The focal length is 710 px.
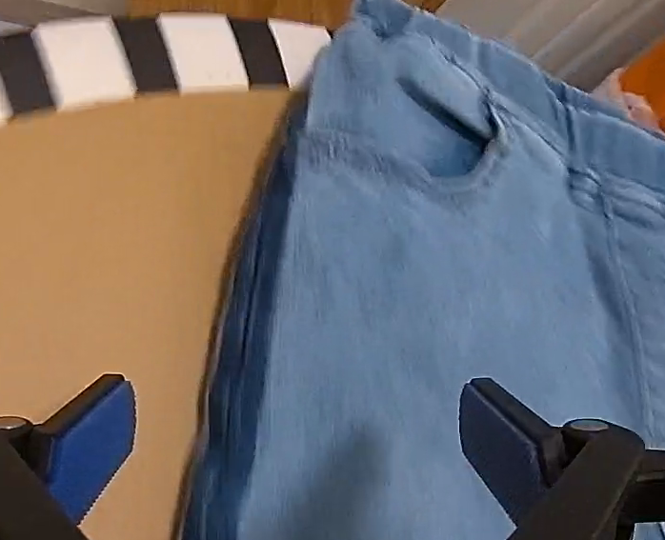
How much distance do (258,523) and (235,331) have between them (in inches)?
2.25

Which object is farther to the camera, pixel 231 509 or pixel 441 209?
pixel 441 209

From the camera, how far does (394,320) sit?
23.3cm

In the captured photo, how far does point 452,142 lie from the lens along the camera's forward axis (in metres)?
0.274

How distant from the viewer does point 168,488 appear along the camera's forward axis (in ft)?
0.598

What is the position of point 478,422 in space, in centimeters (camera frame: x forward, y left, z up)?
(13.4, -2.8, -3.0)

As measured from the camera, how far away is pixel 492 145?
0.276 meters

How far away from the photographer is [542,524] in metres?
0.077

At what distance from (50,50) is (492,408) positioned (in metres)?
0.178

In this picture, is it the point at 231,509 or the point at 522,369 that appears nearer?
the point at 231,509

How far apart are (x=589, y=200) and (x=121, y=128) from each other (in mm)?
203

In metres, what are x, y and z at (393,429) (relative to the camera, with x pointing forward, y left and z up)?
(0.220, -0.020, -0.050)

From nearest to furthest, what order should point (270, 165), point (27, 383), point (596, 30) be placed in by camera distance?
point (27, 383), point (270, 165), point (596, 30)

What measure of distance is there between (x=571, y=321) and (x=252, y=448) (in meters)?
0.151

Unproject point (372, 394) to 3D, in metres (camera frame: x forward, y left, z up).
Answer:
(0.219, -0.012, -0.039)

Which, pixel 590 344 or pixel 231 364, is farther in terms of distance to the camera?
pixel 590 344

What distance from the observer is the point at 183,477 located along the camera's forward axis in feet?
0.610

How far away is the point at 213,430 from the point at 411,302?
8.2 centimetres

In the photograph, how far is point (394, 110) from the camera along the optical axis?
0.265 meters

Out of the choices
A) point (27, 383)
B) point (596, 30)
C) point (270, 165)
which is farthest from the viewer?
point (596, 30)

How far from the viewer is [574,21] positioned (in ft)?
3.470

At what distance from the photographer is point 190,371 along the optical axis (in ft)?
0.650

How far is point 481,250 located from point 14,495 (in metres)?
0.211
